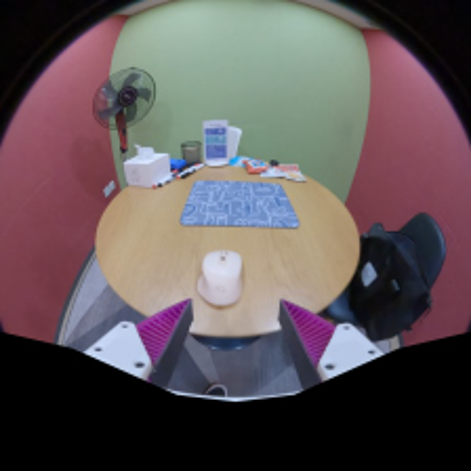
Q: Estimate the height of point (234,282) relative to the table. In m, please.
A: 0.032
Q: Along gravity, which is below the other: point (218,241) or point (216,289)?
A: point (218,241)
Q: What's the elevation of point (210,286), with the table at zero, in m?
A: 0.031
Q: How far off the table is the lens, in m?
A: 0.270
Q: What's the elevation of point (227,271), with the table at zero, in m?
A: 0.043
